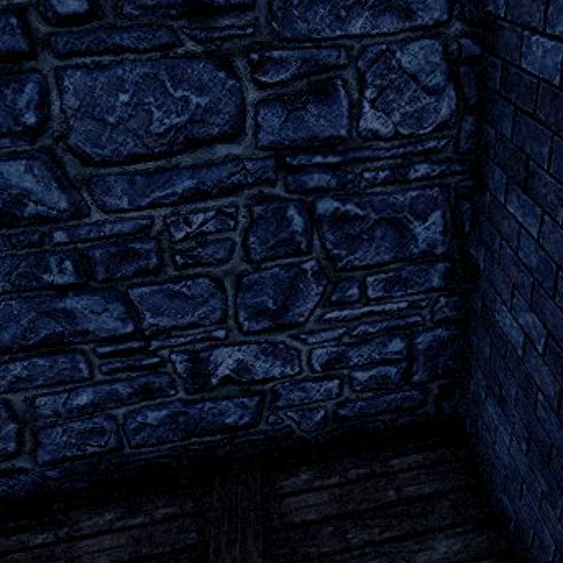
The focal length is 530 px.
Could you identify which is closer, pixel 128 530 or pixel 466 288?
pixel 466 288

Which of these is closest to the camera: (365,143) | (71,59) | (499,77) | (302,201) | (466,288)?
(499,77)

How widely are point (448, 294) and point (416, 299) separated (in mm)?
234

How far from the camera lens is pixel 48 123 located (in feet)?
9.07

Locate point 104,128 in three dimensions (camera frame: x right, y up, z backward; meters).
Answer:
(-0.89, 0.81, -2.79)

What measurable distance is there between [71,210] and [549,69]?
8.32ft

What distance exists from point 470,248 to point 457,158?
25.7 inches

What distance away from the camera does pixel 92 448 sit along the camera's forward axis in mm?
4141

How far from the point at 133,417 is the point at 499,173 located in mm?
2939

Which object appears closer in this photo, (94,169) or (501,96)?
(501,96)

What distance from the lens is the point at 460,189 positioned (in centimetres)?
307

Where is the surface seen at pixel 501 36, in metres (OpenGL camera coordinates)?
(1.08, 1.21, -2.32)

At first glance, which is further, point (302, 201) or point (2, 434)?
point (2, 434)

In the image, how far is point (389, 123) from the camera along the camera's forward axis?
2810mm

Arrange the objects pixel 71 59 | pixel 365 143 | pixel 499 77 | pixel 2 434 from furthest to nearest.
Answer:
pixel 2 434
pixel 365 143
pixel 71 59
pixel 499 77

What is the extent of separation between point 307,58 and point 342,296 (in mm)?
1561

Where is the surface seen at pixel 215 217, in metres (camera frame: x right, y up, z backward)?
(-0.36, 0.39, -3.11)

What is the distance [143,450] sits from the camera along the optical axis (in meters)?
4.20

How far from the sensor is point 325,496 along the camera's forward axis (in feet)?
13.1

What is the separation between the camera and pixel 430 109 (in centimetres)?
276

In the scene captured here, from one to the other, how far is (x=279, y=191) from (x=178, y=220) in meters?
0.60

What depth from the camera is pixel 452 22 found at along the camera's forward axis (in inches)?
98.0

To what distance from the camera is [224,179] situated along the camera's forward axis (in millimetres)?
2976
